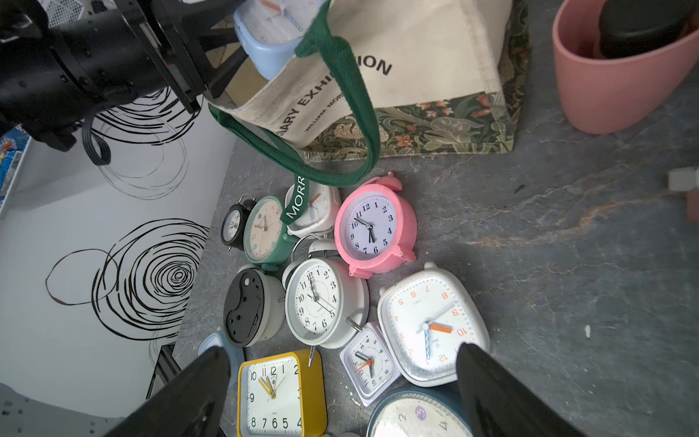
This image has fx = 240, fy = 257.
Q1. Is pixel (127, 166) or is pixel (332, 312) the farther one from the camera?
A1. pixel (127, 166)

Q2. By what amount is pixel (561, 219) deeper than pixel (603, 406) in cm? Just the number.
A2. 4.2

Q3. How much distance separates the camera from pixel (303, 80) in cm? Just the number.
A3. 19.8

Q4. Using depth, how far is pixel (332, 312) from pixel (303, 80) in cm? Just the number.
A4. 24.1

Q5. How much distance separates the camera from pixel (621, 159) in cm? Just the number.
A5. 21.0

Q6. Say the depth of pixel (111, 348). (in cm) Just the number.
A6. 61.1

